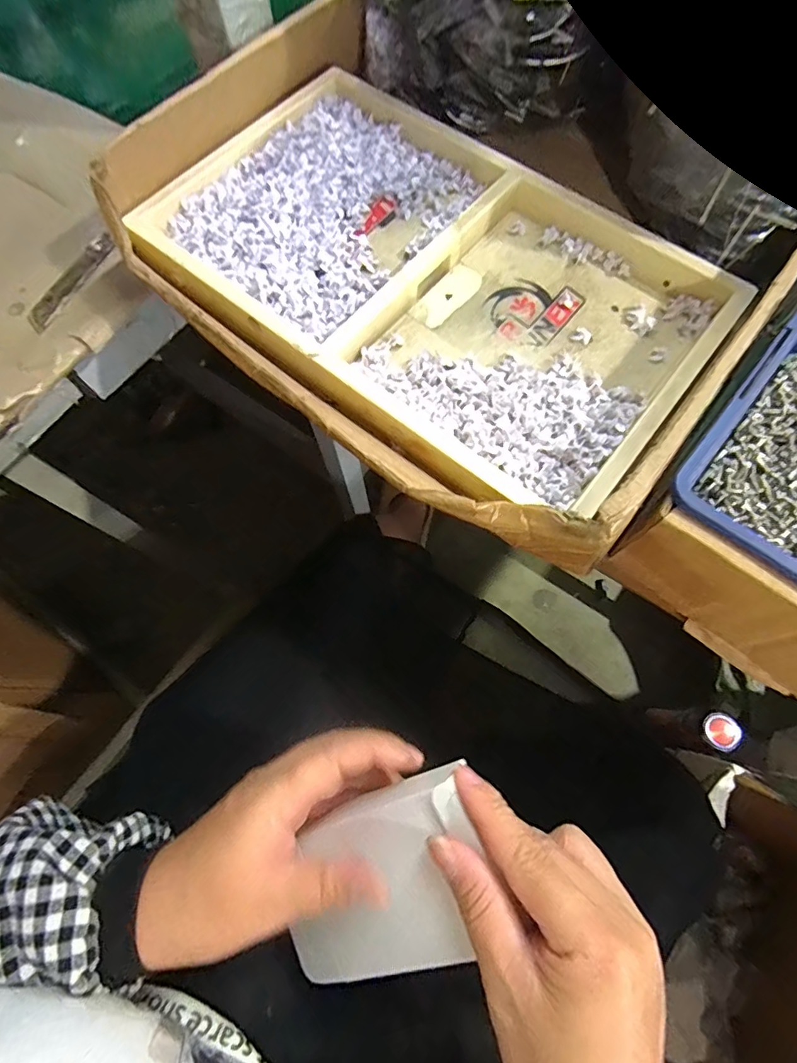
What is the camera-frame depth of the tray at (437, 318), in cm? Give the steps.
Opposite edges: (178, 175), (660, 426)
Real span across the view ≈ 32.7 cm
Apparent span = √((660 − 178)² + (426 − 175)²) = 543 px
Focal length ≈ 480 px
Distance from the camera = focal length × real span / apparent span = 480 × 32.7 / 543 = 28.9 cm
